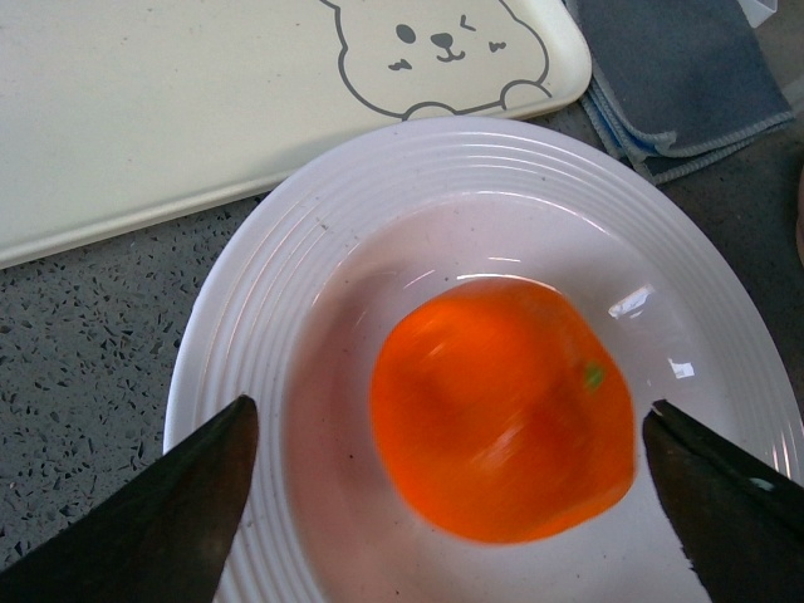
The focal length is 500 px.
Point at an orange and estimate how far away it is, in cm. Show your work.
Location: (526, 377)
Edges: (441, 296), (558, 531)
Apparent span = sqrt((558 - 441)**2 + (531 - 296)**2) = 263 px
Real span ~ 6.6 cm
Depth = focal length * real span / apparent span = 500 * 6.6 / 263 = 12.5 cm
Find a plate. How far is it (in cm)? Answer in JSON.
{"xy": [238, 338], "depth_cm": 13.6}
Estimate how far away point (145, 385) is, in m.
0.16
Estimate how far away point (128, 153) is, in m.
0.18
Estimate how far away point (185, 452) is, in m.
0.08
